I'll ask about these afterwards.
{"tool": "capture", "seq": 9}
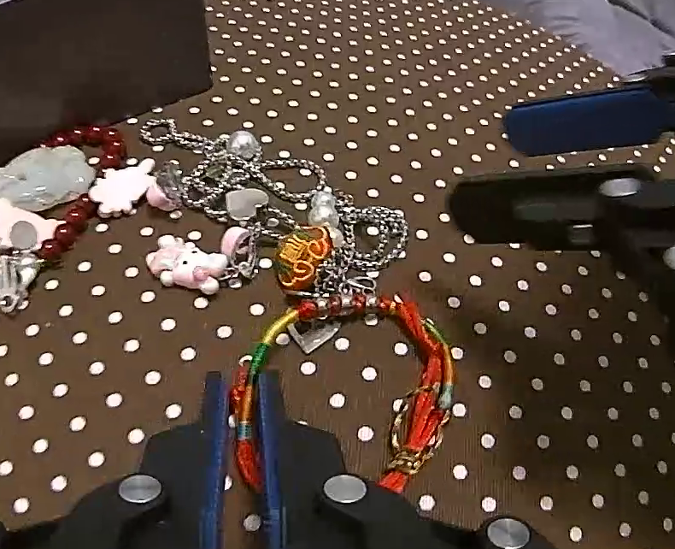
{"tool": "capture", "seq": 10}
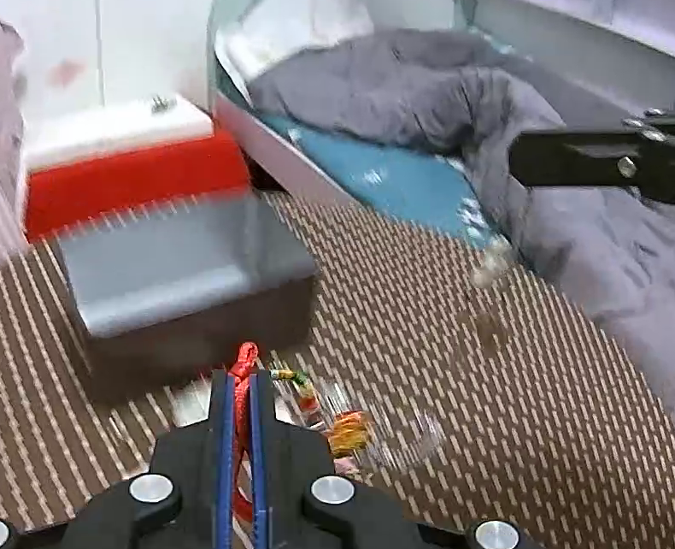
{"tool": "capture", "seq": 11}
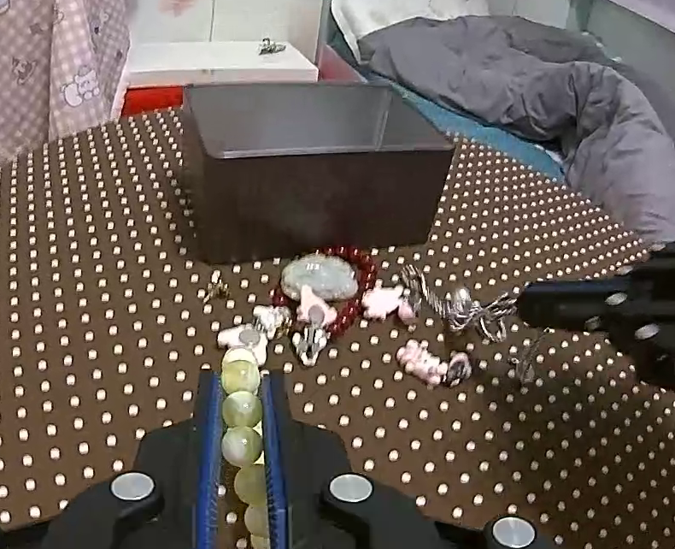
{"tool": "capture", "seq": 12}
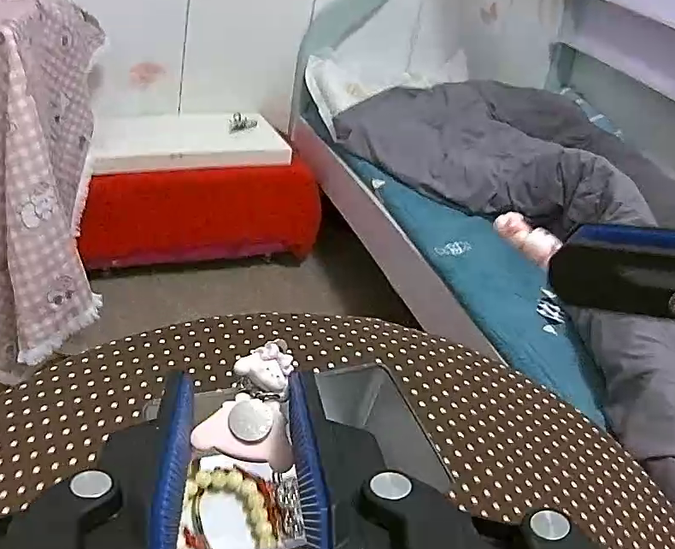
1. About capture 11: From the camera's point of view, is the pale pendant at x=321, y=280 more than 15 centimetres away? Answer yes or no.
Yes.
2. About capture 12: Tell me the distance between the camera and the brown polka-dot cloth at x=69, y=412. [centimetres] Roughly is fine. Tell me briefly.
Around 30 centimetres.
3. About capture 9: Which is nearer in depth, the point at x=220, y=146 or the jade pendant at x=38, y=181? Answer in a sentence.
The jade pendant at x=38, y=181 is closer.
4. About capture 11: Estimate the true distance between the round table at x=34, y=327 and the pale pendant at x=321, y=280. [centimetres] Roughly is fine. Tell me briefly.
Estimated: 14 centimetres.
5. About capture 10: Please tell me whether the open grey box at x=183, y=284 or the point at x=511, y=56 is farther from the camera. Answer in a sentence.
It would be the point at x=511, y=56.
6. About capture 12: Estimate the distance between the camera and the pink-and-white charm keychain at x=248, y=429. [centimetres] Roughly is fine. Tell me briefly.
Somewhere near 12 centimetres.
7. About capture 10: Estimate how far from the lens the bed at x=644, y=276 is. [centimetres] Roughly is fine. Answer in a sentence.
The depth is 79 centimetres.
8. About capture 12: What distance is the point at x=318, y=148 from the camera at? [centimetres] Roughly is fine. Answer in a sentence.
That's 156 centimetres.
